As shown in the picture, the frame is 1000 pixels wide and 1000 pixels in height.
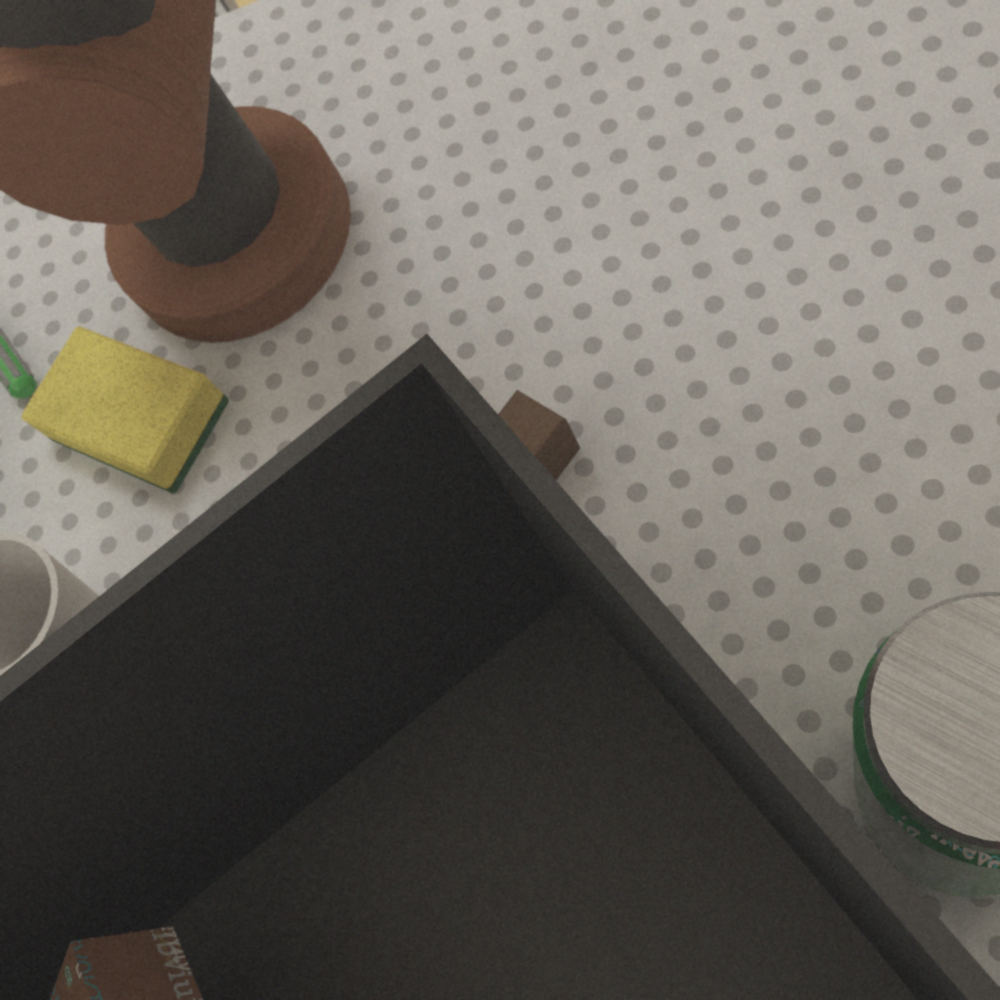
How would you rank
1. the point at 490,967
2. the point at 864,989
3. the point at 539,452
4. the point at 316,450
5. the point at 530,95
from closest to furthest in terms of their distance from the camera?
1. the point at 316,450
2. the point at 864,989
3. the point at 490,967
4. the point at 539,452
5. the point at 530,95

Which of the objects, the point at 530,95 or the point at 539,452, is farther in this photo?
the point at 530,95

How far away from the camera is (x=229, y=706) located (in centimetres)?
44.8

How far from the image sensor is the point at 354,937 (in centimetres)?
53.1

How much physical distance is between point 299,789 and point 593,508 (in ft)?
0.58

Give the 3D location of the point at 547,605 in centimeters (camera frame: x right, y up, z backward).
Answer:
(2.1, -4.6, -55.8)

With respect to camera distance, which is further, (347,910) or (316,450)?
(347,910)

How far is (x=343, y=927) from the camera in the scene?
1.752ft

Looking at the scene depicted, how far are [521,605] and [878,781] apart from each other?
0.19 m

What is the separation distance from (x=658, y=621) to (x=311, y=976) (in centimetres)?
29.2

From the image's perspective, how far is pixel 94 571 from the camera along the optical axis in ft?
2.08

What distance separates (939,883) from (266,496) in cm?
27.7

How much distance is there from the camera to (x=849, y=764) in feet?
1.67

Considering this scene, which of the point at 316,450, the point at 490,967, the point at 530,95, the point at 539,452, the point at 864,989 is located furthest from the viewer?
the point at 530,95

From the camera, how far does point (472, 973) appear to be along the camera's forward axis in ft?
1.69

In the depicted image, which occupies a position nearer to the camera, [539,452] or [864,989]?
[864,989]

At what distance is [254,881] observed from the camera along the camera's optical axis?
0.55m

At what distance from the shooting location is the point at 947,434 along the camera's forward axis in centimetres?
54.8

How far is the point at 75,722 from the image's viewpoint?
0.40 m

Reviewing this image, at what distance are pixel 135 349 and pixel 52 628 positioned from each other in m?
0.17

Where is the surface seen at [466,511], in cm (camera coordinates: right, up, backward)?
(-1.2, -0.4, -45.0)

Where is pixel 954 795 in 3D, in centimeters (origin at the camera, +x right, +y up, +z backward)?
(13.3, -8.6, -37.2)
